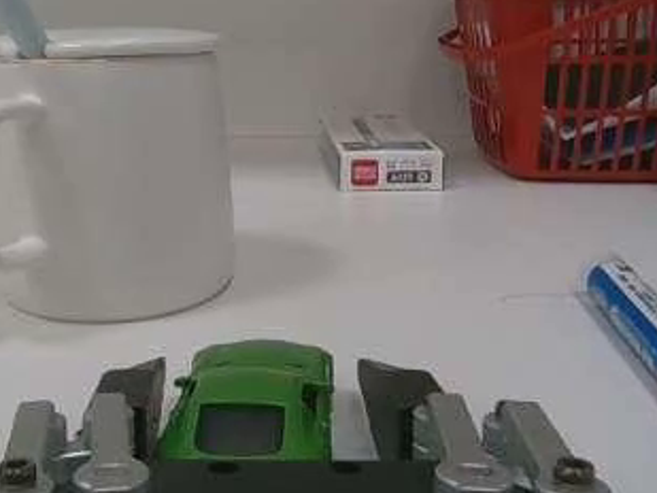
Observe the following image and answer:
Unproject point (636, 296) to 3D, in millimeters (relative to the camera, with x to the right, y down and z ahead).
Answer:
(95, 15, 274)

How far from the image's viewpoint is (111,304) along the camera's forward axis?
0.281 metres

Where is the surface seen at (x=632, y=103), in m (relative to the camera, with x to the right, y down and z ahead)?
(0.164, -0.079, 0.471)

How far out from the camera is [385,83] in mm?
629

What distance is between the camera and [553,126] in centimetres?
48.0

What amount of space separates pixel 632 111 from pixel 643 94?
1.1cm

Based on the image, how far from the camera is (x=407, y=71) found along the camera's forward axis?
626 mm

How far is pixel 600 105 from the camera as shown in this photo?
47.2cm

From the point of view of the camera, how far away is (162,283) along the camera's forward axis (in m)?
0.286

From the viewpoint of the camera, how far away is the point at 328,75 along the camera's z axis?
62.5cm

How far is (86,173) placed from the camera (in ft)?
0.867

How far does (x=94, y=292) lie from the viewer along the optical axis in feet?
0.910

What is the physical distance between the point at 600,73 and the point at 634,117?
3.3cm

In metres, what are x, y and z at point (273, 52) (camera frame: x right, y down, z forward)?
(-0.042, -0.146, 0.616)

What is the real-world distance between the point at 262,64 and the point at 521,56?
219 mm
